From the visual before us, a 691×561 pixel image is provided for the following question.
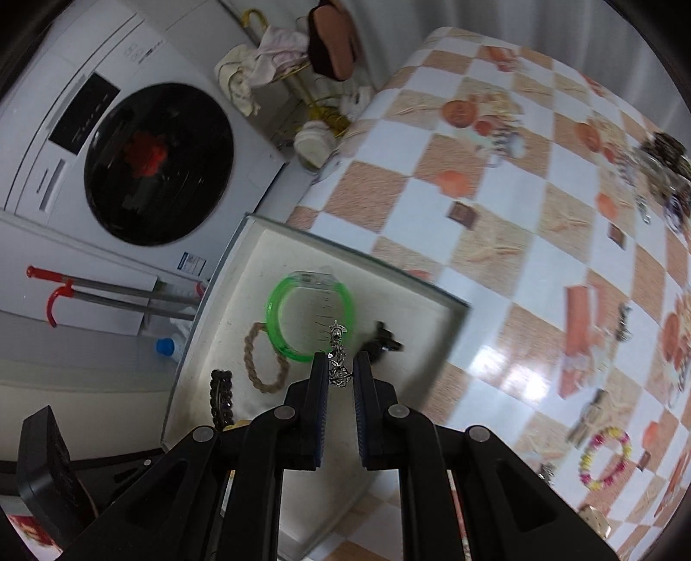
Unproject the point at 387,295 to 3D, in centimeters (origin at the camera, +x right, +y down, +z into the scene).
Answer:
(3.9, 0.1, 20.9)

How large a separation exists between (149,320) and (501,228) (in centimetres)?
103.4

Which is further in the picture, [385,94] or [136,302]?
[136,302]

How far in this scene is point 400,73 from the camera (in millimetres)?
257

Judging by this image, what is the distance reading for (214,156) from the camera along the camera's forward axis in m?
0.689

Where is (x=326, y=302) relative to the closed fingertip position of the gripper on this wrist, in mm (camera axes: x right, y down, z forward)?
(-11, -29, 92)

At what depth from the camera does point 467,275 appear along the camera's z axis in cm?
19.4

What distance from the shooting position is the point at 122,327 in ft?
2.194

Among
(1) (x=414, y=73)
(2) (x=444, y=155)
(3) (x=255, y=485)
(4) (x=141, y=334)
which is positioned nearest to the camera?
(3) (x=255, y=485)

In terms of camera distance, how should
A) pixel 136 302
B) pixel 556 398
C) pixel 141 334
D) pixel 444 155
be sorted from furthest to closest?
pixel 141 334, pixel 136 302, pixel 444 155, pixel 556 398

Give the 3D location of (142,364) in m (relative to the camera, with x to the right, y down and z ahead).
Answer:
(-0.599, 0.213, 0.631)

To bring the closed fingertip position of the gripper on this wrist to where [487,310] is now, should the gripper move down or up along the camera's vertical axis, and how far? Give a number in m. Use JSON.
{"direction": "up", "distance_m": 0.024}

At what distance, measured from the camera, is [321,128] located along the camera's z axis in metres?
0.706

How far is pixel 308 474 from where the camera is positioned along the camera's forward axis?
0.199m

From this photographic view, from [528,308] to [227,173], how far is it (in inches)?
35.41

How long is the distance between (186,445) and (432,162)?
26.8cm

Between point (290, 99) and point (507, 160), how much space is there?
1247mm

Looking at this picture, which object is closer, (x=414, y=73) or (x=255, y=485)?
(x=255, y=485)

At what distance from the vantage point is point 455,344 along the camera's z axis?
0.188m

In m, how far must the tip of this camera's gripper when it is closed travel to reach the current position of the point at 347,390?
0.084

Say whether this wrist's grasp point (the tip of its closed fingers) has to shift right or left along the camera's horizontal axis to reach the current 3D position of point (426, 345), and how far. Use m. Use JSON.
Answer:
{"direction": "right", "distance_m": 0.066}

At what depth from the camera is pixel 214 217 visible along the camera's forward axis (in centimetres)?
82.1

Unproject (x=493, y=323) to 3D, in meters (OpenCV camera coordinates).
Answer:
(0.120, 0.023, 0.181)

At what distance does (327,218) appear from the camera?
0.243 meters

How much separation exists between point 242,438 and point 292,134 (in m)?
1.262

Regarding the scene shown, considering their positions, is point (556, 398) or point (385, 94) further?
point (385, 94)

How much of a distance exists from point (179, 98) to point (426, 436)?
833 millimetres
